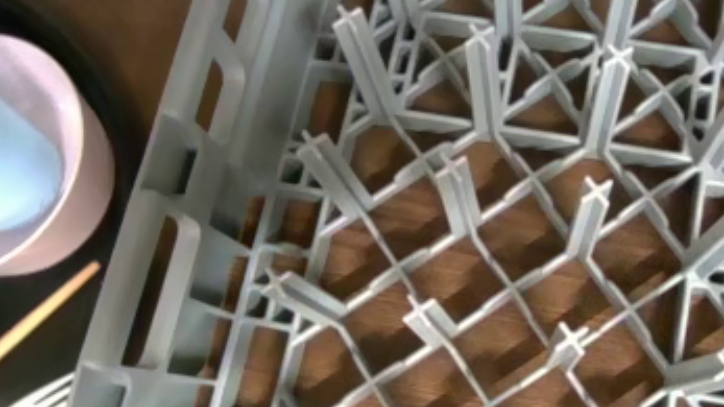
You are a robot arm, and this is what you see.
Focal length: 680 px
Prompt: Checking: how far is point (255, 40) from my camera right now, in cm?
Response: 32.1cm.

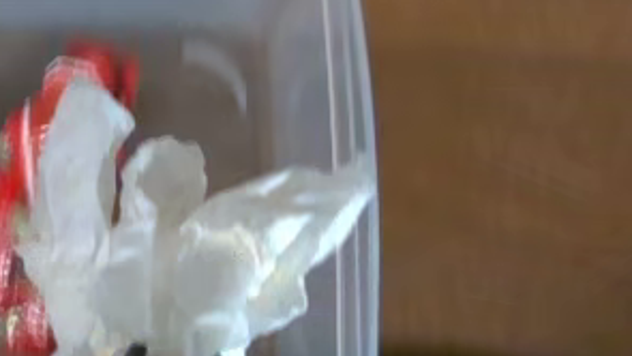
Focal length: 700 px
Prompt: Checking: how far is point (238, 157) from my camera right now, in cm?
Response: 30.6cm.

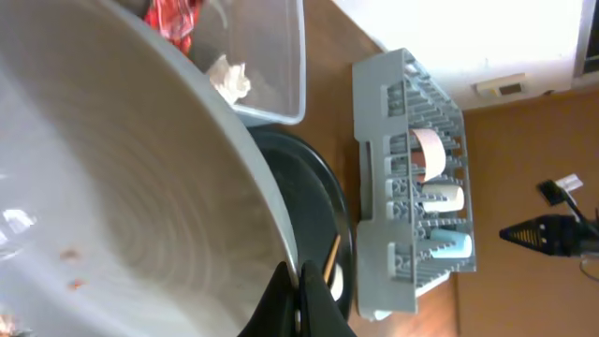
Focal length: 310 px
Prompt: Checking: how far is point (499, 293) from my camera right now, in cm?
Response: 98.1cm.

